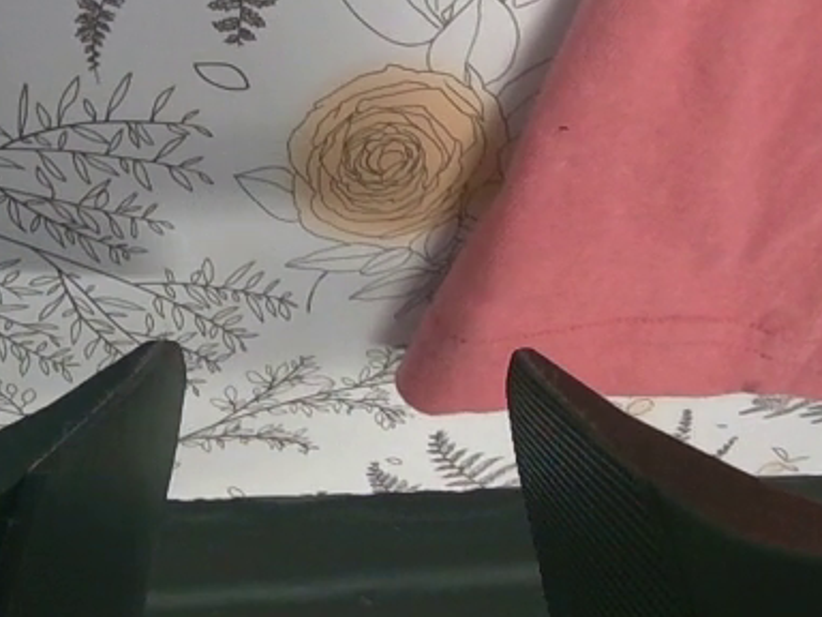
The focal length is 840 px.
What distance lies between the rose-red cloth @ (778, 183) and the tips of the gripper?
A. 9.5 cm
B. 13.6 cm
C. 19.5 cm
A

